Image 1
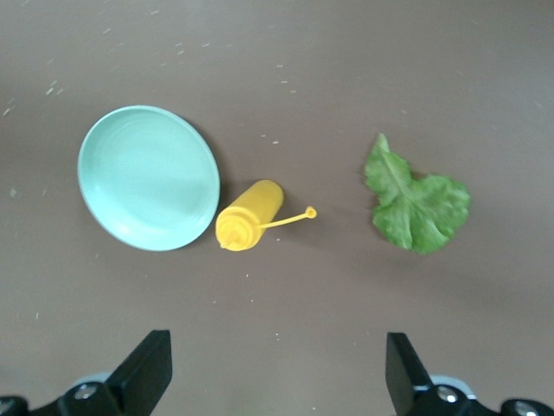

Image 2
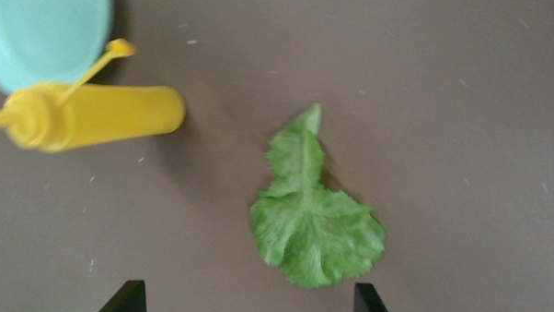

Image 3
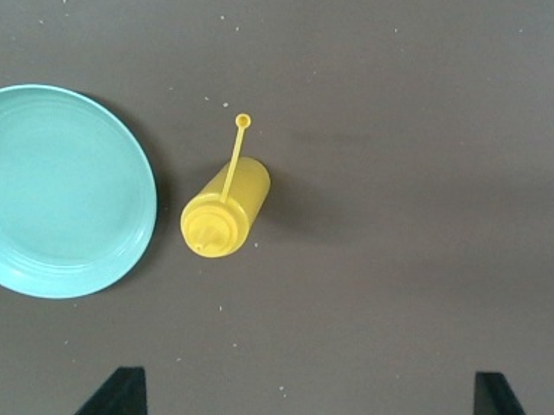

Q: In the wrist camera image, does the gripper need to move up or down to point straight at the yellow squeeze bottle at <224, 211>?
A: Up.
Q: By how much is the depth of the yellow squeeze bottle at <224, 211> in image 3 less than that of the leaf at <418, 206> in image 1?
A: 0.096 metres.
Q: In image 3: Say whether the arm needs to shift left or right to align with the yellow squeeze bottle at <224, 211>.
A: Left.
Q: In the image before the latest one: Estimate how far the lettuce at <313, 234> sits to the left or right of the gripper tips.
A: 0.046 metres to the right.
